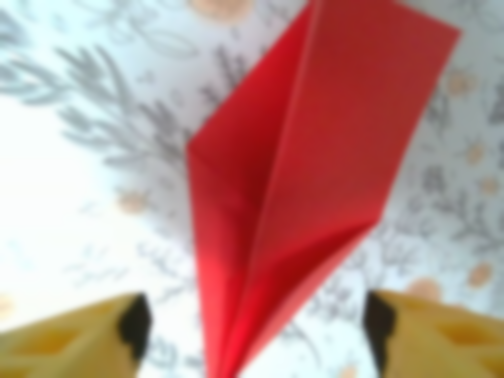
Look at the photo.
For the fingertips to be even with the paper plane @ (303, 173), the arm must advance 5.7 cm.
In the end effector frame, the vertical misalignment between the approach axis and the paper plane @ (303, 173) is 2.0 cm up.
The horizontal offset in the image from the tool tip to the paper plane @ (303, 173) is 2.1 cm right.
